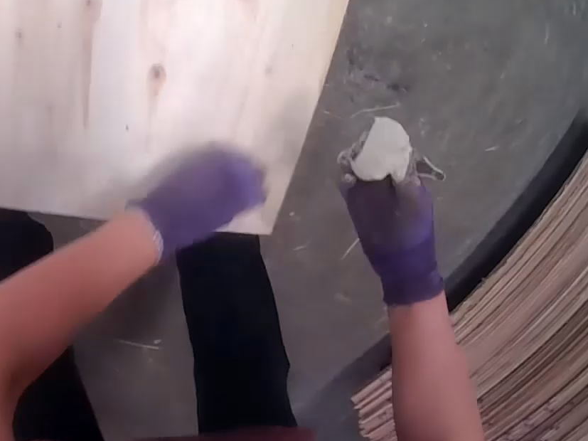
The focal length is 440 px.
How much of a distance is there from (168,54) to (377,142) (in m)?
0.216

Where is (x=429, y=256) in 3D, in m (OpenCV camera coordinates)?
(0.128, 0.036, 0.396)

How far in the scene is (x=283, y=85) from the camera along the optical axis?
0.449 metres

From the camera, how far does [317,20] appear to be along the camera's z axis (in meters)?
0.413

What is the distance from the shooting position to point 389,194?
0.385m

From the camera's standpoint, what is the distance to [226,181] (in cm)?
43.5

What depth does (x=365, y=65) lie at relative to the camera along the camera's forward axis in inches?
31.86

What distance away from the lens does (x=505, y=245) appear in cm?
139.0

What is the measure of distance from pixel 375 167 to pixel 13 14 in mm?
356

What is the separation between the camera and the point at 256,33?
0.403 metres

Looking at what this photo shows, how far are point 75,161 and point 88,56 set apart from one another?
0.403ft

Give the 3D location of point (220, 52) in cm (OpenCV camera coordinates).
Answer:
(-6.8, -16.5, 40.4)

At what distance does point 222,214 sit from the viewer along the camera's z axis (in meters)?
0.450

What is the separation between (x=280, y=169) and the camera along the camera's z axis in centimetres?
51.4

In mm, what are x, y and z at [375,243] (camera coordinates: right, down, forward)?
(77, 22, 407)
